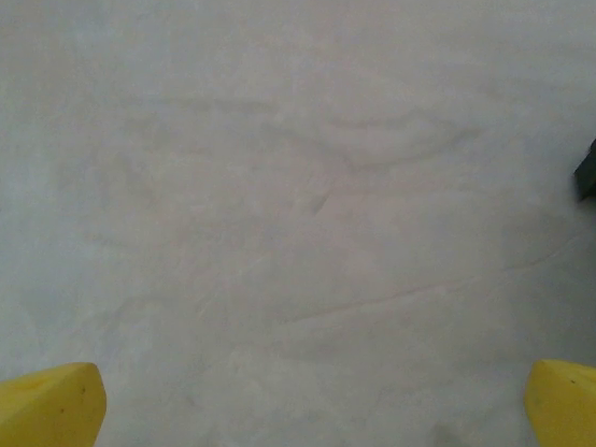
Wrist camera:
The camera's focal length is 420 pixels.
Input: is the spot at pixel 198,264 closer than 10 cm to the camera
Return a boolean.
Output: False
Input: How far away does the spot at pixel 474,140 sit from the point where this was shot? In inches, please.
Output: 7.5 in
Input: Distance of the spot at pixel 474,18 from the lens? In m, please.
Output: 0.239 m
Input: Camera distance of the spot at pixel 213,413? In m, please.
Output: 0.136 m
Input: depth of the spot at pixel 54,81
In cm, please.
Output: 23.4 cm
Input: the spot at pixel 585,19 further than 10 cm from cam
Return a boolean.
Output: True
